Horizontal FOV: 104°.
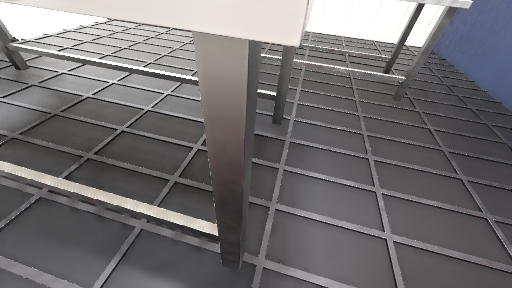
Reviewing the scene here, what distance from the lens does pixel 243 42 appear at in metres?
0.194

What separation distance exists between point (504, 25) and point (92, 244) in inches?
135.08

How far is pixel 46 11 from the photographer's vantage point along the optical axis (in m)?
3.052

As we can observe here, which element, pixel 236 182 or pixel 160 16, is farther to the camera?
pixel 236 182

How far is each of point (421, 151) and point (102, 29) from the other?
135.10 inches

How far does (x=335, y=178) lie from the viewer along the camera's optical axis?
3.146 ft

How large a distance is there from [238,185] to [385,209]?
0.813 m

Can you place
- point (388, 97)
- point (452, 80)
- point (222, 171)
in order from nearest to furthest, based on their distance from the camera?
point (222, 171)
point (388, 97)
point (452, 80)

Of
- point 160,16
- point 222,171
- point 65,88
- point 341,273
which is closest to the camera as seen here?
point 160,16

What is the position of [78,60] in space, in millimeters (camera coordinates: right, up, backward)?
(-1206, 567, -1371)

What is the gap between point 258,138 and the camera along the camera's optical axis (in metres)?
1.160

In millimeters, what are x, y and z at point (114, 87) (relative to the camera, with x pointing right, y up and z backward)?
(-1032, 412, -1471)

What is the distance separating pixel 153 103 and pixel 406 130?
1.669m

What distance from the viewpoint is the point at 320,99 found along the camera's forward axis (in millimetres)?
1552

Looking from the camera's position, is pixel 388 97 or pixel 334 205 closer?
pixel 334 205

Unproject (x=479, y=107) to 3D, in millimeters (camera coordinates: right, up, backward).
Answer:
(1813, 296, -1637)

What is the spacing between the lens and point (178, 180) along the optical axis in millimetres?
888

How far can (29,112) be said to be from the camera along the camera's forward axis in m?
1.190

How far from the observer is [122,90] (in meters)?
1.448

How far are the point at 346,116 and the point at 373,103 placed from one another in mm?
333

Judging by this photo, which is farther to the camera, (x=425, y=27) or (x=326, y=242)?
(x=425, y=27)

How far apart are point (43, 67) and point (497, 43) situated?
399.2 centimetres

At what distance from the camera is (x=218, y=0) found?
0.133m
